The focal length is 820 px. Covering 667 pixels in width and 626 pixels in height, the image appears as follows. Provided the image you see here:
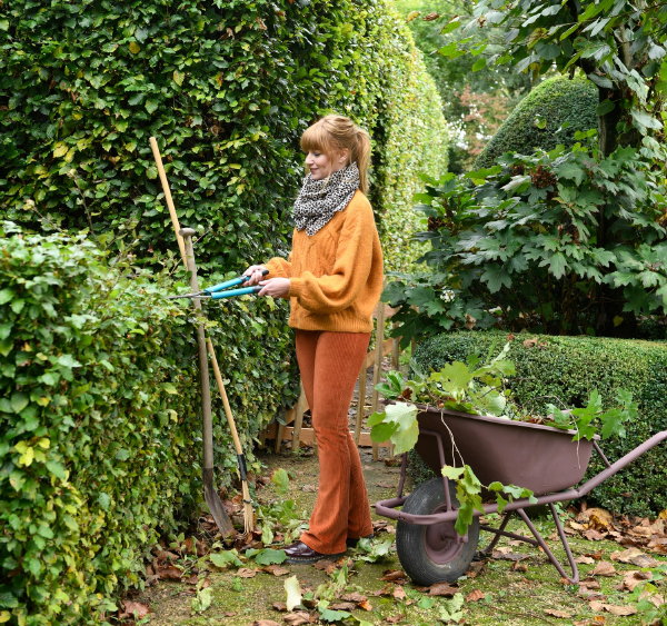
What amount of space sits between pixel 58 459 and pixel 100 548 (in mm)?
630

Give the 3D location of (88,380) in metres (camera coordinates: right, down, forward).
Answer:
(-0.75, 0.21, 2.50)

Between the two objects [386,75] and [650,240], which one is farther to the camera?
[386,75]

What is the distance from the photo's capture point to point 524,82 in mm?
22094

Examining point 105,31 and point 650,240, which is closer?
point 105,31

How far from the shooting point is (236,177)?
4.23 m

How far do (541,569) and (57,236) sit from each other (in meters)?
2.62

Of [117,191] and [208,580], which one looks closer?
[208,580]

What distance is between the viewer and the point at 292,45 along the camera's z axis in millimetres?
4957

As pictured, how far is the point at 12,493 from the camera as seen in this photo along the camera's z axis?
2154 mm

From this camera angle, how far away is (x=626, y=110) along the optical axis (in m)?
5.48

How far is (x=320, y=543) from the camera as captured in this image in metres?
3.64

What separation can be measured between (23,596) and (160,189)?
8.39 ft

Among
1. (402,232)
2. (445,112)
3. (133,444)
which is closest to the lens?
(133,444)

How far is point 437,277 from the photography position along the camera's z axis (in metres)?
5.37

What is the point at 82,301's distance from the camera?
2.45 m

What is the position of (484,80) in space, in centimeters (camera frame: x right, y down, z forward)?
(408, -630, 2222)

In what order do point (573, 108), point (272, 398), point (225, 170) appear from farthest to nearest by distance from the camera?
point (573, 108) → point (272, 398) → point (225, 170)

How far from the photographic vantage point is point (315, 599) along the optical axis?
324 centimetres

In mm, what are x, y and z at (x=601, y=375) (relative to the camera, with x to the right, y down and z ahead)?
(1507, 349, 4602)

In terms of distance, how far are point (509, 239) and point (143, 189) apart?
7.43 ft

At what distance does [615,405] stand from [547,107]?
360 cm

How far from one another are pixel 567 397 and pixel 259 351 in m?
1.77
